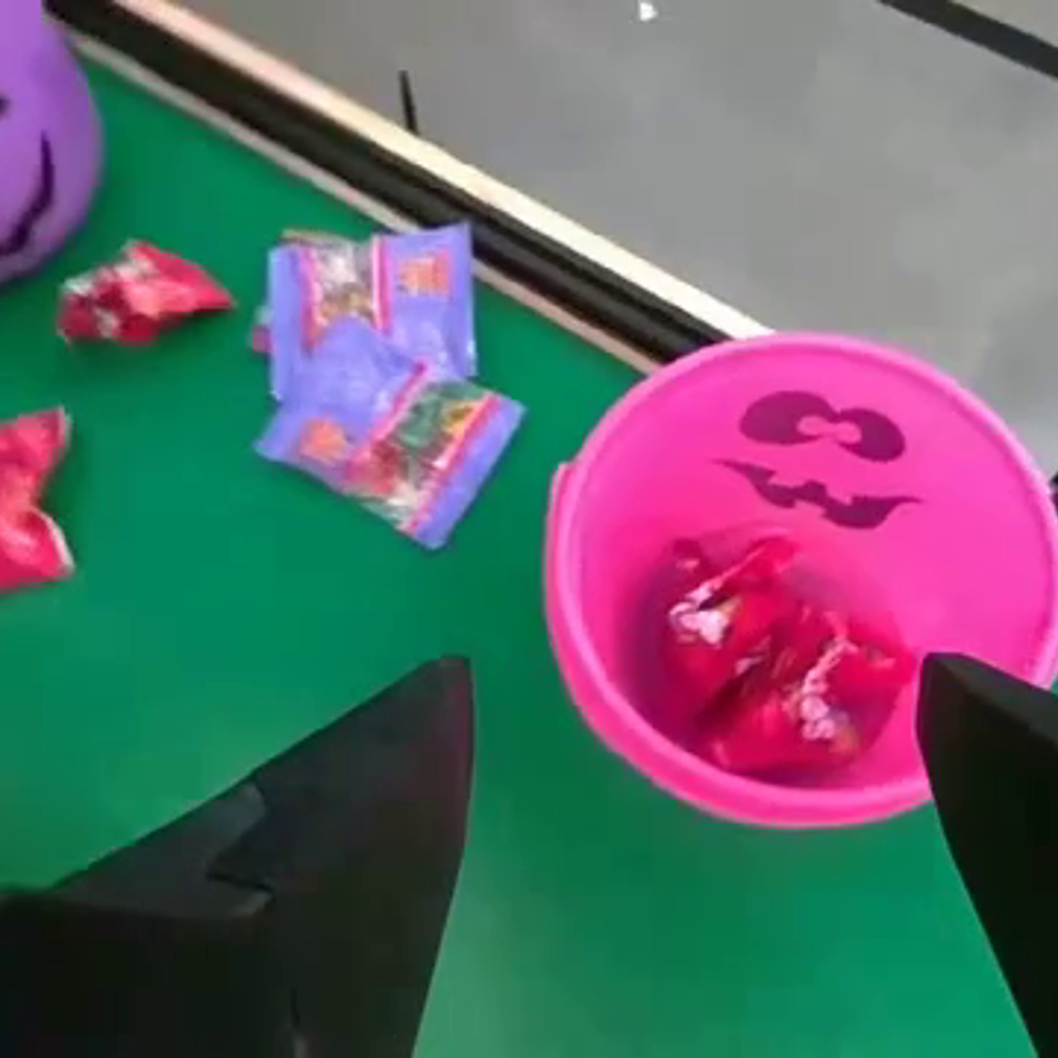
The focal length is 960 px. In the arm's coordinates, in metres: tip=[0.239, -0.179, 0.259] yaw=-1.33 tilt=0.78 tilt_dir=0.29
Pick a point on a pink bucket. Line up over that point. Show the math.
Pink bucket: at (803, 436)
Spot straight below the gripper: (683, 874)
Gap right in the image ≈ 0.045 m
Gap up in the image ≈ 0.144 m
Image right, in the arm's axes = (cos(yaw), sin(yaw)) = (cos(-1.33), sin(-1.33)) = (0.238, -0.971)
Image up, in the arm's axes = (-sin(yaw), cos(yaw)) = (0.971, 0.238)
Move = gap right * image right + gap up * image up = 0.045 * (0.238, -0.971) + 0.144 * (0.971, 0.238) = (0.151, -0.009) m
New position = tip + move = (0.239, -0.179) + (0.151, -0.009) = (0.390, -0.188) m
Distance to move = sqrt(0.151^2 + (-0.009)^2) = 0.151 m
Lined up before the move (within 0.02 m)? 0.151 >= 0.02, so no
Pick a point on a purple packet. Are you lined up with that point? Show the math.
Purple packet: at (386, 427)
Spot straight below the gripper: (683, 874)
Gap right in the image ≈ -0.126 m
Gap up in the image ≈ 0.184 m
Image right, in the arm's axes = (cos(yaw), sin(yaw)) = (cos(-1.33), sin(-1.33)) = (0.238, -0.971)
Image up, in the arm's axes = (-sin(yaw), cos(yaw)) = (0.971, 0.238)
Move = gap right * image right + gap up * image up = -0.126 * (0.238, -0.971) + 0.184 * (0.971, 0.238) = (0.149, 0.166) m
New position = tip + move = (0.239, -0.179) + (0.149, 0.166) = (0.388, -0.013) m
Distance to move = sqrt(0.149^2 + 0.166^2) = 0.223 m
Lined up (within 0.02 m)? 0.223 >= 0.02, so no
